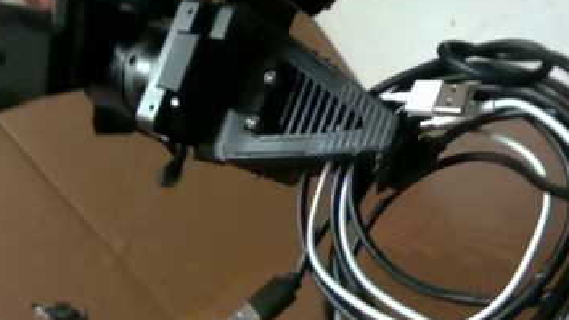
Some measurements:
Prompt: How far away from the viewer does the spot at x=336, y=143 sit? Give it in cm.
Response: 20.6 cm

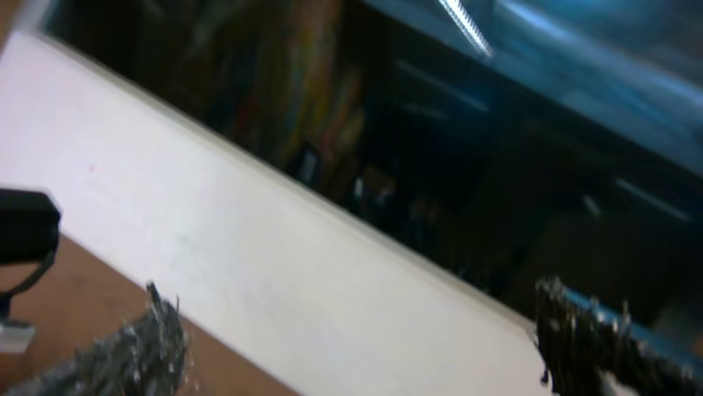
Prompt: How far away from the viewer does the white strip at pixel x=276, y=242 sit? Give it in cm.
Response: 76.0 cm

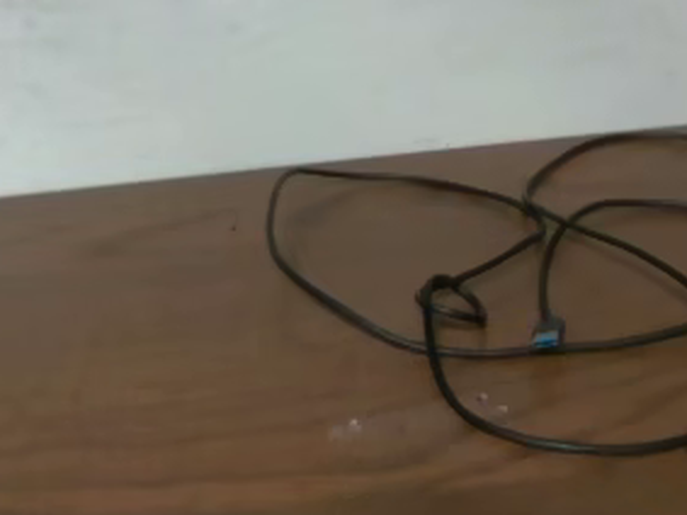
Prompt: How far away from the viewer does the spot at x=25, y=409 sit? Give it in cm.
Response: 38.7 cm

